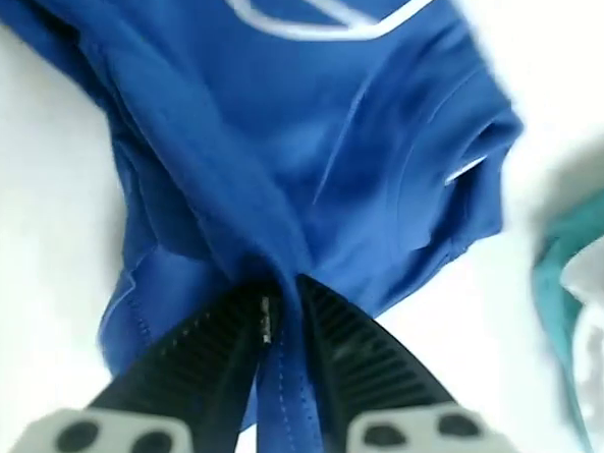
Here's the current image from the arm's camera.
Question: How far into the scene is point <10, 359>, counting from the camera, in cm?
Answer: About 17.2 cm

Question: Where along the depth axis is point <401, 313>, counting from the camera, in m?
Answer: About 0.219 m

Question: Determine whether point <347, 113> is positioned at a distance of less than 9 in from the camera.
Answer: Yes

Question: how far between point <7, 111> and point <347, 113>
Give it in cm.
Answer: About 11.5 cm

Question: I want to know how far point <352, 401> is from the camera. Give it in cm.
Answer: About 8.6 cm

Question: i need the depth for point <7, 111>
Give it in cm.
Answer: About 15.1 cm

